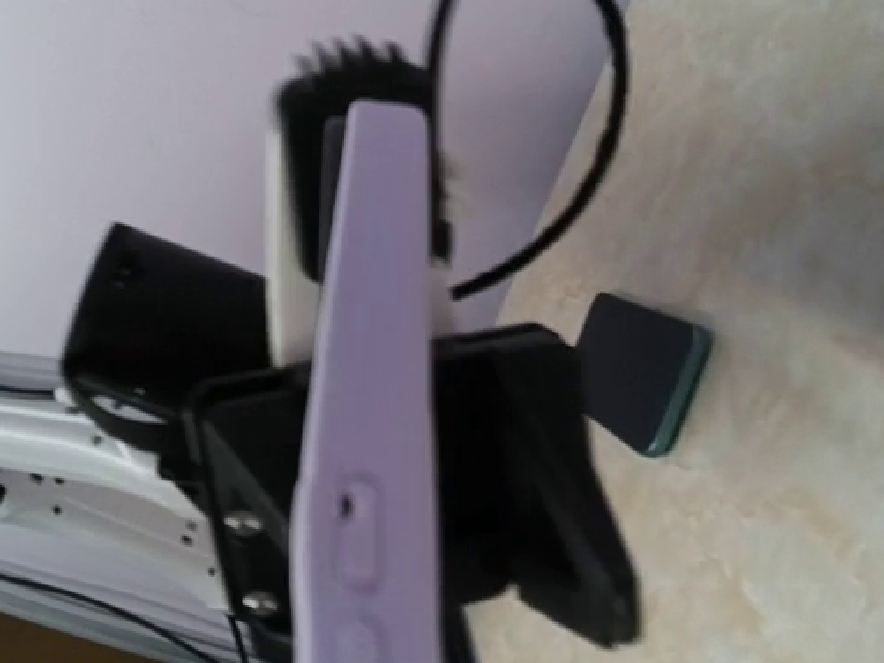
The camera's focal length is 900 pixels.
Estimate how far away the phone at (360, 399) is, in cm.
8.8
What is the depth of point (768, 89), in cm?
44.7
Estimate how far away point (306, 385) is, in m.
0.213
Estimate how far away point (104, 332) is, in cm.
28.2
